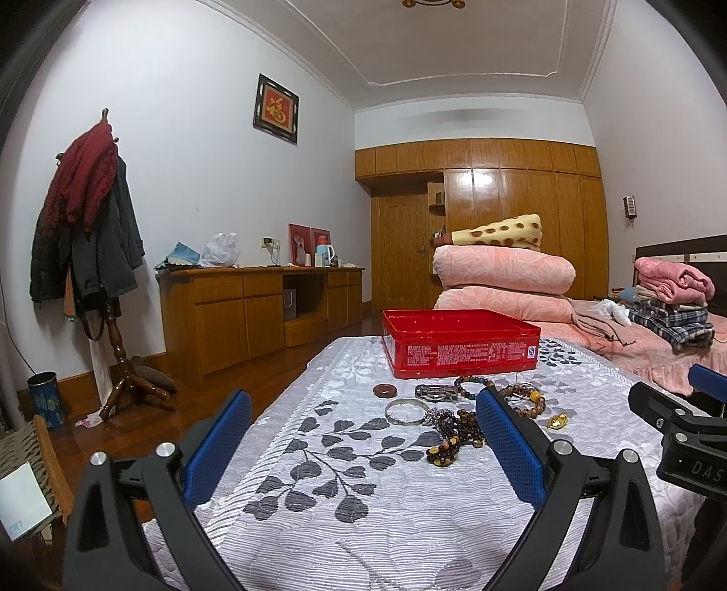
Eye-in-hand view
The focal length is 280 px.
How far is the spot at pixel 438,484 to the spot at pixel 345,507? (in meters)
=> 0.07
Find the real distance, not the image one, between the spot at pixel 370,233 and the spot at pixel 161,335. (in meters)
=> 3.46
I want to know how far the spot at pixel 568,131 is from the spot at pixel 205,159. (in meters)
=> 4.32
